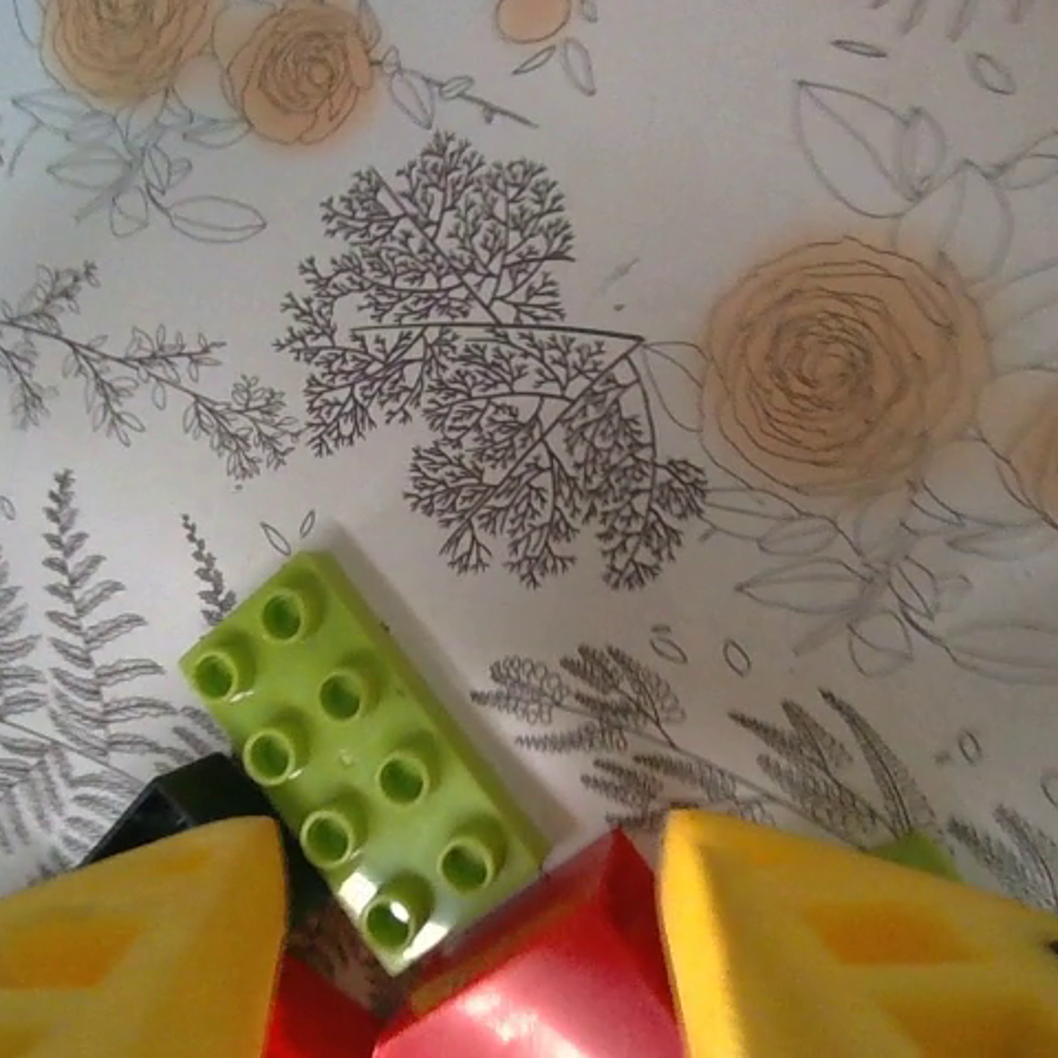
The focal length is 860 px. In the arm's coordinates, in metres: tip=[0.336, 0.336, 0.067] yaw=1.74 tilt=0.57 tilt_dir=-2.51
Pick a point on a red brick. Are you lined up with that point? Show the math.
Red brick: at (523, 992)
Going straight down, the gripper lands at: (553, 766)
Offset right in the image ≈ 0.000 m
Offset up in the image ≈ -0.023 m
Image right, in the arm's axes = (cos(yaw), sin(yaw)) = (cos(1.74), sin(1.74)) = (-0.168, 0.986)
Image up, in the arm's axes = (-sin(yaw), cos(yaw)) = (-0.986, -0.168)
Move = offset right × image right + offset up × image up = 0.000 × (-0.168, 0.986) + (-0.023) × (-0.986, -0.168) = (0.023, 0.004) m
Target = tip + move = (0.336, 0.336) + (0.023, 0.004) = (0.359, 0.340) m
Length of the move = √(0.023² + 0.004²) = 0.023 m
Lined up (within 0.02 m)? 0.023 ≥ 0.02, so no
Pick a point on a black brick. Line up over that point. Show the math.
Black brick: at (192, 805)
Going straight down, the gripper lands at: (553, 766)
Offset right in the image ≈ -0.052 m
Offset up in the image ≈ -0.004 m
Image right, in the arm's axes = (cos(yaw), sin(yaw)) = (cos(1.74), sin(1.74)) = (-0.168, 0.986)
Image up, in the arm's axes = (-sin(yaw), cos(yaw)) = (-0.986, -0.168)
Move = offset right × image right + offset up × image up = -0.052 × (-0.168, 0.986) + (-0.004) × (-0.986, -0.168) = (0.013, -0.051) m
Target = tip + move = (0.336, 0.336) + (0.013, -0.051) = (0.349, 0.285) m
Length of the move = √(0.013² + (-0.051)²) = 0.053 m
Lined up before moving (within 0.02 m)? 0.053 ≥ 0.02, so no
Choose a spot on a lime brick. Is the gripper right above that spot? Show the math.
Lime brick: at (358, 761)
Going straight down, the gripper lands at: (553, 766)
Offset right in the image ≈ -0.030 m
Offset up in the image ≈ 0.001 m
Image right, in the arm's axes = (cos(yaw), sin(yaw)) = (cos(1.74), sin(1.74)) = (-0.168, 0.986)
Image up, in the arm's axes = (-sin(yaw), cos(yaw)) = (-0.986, -0.168)
Move = offset right × image right + offset up × image up = -0.030 × (-0.168, 0.986) + 0.001 × (-0.986, -0.168) = (0.004, -0.030) m
Target = tip + move = (0.336, 0.336) + (0.004, -0.030) = (0.340, 0.306) m
Length of the move = √(0.004² + (-0.030)²) = 0.030 m
Lined up (within 0.02 m)? 0.030 ≥ 0.02, so no
